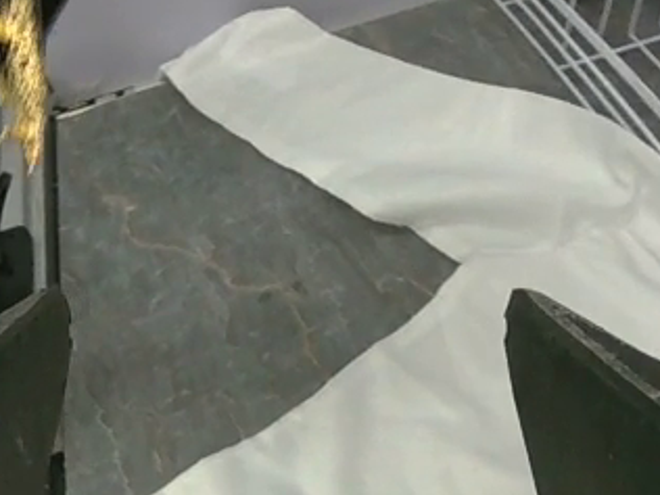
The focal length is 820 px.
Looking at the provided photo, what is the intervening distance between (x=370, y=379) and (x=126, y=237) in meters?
0.248

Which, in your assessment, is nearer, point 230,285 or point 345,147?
point 230,285

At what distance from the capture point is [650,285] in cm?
55.9

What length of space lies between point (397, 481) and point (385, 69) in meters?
0.377

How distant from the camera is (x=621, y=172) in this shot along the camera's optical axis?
0.577 m

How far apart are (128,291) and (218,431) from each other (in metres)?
0.148

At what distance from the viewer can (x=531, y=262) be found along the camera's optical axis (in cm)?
58.5

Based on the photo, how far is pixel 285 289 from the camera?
0.612m

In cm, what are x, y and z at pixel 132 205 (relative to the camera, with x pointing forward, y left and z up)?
(69.0, 16.8, 3.6)

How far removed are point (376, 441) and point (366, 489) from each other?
0.032 meters

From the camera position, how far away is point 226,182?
68.8 cm

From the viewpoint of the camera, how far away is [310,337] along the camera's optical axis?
583 millimetres

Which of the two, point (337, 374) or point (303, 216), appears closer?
point (337, 374)

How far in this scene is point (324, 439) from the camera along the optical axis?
1.745ft

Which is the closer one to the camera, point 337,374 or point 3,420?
point 3,420

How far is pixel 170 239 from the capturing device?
2.169 feet

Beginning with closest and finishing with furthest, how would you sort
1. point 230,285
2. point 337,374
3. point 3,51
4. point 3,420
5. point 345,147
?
point 3,420 → point 3,51 → point 337,374 → point 230,285 → point 345,147

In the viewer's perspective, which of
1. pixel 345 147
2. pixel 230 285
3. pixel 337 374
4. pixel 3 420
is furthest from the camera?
pixel 345 147

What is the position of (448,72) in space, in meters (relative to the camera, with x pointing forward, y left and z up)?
(0.726, -0.105, 0.157)

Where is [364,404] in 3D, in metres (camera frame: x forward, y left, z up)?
(0.543, -0.022, -0.102)

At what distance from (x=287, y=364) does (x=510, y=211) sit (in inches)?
7.66

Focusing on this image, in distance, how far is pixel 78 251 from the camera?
2.192 ft

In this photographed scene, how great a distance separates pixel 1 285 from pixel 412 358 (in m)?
0.304
